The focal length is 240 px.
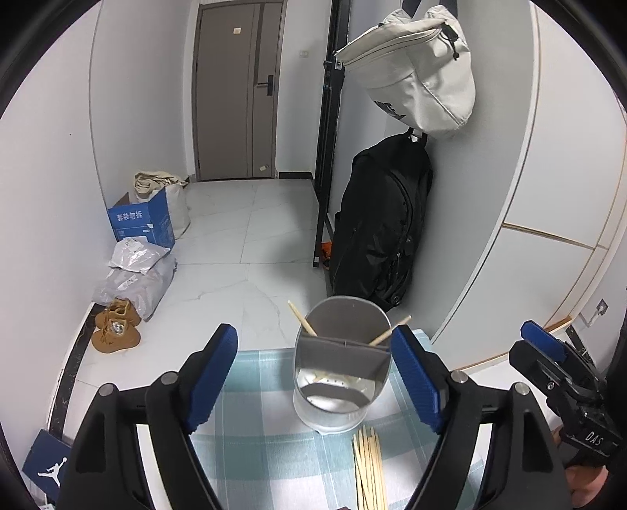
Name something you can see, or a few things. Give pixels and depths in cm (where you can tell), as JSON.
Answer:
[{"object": "black backpack", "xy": [380, 219], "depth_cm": 46.3}, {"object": "metal utensil holder", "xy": [342, 367], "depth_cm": 28.2}, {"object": "blue box", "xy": [141, 221], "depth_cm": 100.3}, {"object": "checked tablecloth", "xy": [266, 450], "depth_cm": 26.8}, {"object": "beige bag", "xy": [415, 66]}]

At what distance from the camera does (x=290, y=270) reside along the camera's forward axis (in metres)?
1.265

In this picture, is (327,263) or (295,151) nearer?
(327,263)

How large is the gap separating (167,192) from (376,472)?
1526mm

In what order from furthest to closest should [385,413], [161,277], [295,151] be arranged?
[295,151], [161,277], [385,413]

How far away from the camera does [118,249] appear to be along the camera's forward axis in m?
0.957

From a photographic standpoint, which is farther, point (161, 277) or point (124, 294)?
point (161, 277)

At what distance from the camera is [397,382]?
14.59 inches

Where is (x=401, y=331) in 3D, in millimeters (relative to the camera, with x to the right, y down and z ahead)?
(41, 30, 104)

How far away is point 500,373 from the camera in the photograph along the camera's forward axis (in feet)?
2.585

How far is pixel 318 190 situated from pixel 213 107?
1.348 m

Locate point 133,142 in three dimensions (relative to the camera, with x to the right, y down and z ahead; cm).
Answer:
(-113.9, -79.3, 105.8)

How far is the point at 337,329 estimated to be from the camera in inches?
11.43

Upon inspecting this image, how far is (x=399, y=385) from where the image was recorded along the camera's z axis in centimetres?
36.6

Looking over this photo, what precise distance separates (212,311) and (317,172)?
5.698 ft

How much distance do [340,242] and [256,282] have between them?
0.640 m

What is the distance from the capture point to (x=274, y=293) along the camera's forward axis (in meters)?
1.125

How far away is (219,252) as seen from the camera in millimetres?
1344
